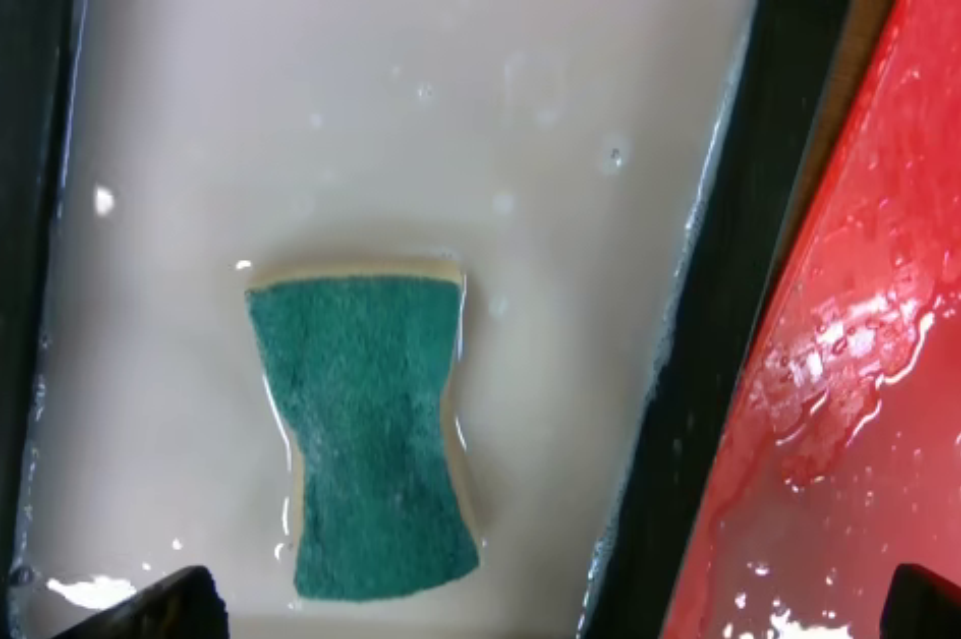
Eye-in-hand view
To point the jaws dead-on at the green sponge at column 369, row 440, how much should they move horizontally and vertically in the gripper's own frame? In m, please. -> You'd move 0.049 meters left and 0.022 meters down.
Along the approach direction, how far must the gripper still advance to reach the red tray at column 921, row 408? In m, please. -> Roughly 0.152 meters ahead of the tips.
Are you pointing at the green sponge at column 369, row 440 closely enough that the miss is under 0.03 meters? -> no
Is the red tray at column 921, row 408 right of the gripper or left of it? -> I'm going with right.
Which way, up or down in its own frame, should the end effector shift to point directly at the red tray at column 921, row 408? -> Go down.
